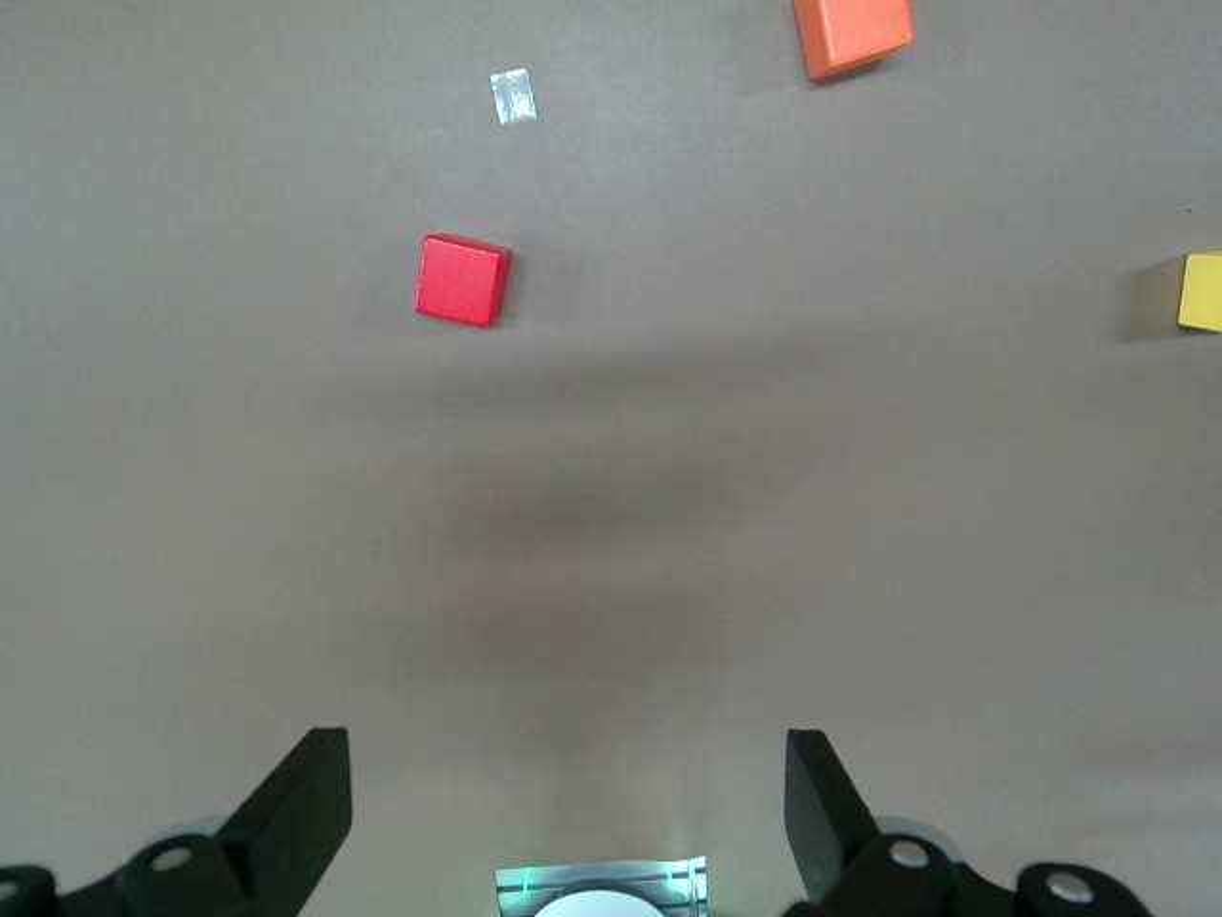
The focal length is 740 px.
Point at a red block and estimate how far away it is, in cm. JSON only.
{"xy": [464, 272], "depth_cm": 46.2}
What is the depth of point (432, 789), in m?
0.650
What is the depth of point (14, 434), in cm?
53.6
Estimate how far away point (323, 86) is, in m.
0.467
